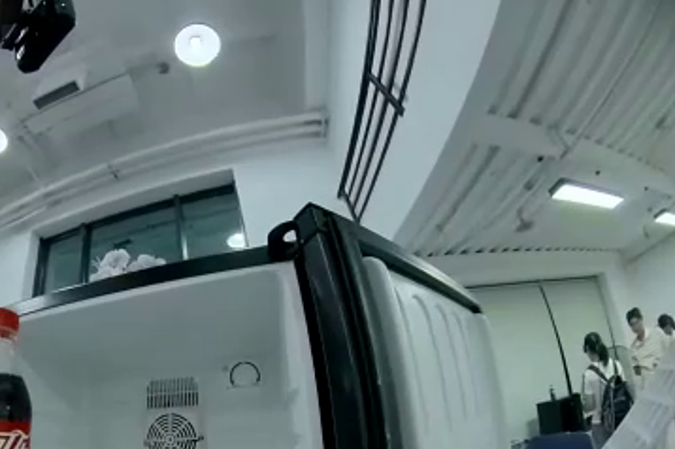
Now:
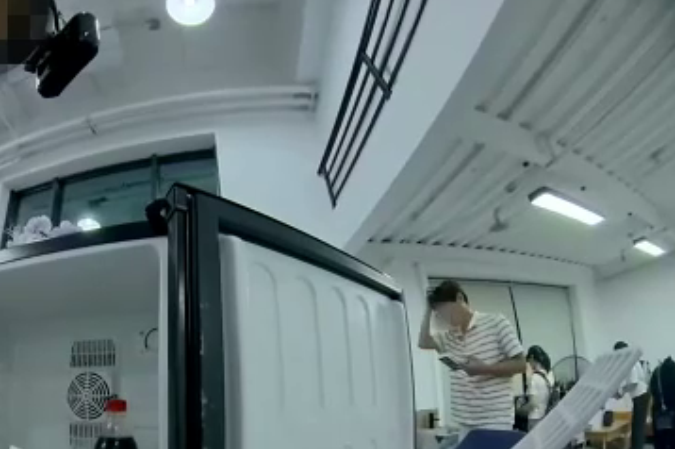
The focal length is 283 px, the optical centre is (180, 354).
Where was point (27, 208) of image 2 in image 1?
[55, 254]
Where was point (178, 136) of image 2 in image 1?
[197, 175]
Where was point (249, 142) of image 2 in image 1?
[267, 173]
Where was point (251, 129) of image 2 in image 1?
[267, 160]
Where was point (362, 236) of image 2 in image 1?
hidden
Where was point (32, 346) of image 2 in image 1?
[104, 388]
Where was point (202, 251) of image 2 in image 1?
[357, 275]
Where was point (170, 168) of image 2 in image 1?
[192, 207]
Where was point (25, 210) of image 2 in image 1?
[53, 256]
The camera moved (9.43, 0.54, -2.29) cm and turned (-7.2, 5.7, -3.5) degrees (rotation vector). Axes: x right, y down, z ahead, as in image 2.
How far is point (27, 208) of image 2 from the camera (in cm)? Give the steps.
In image 1: (55, 254)
Lens distortion: too large to triangulate
Depth ≈ 408.3 cm
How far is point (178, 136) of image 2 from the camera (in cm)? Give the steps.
In image 1: (197, 175)
Lens distortion: too large to triangulate
Depth ≈ 331.8 cm
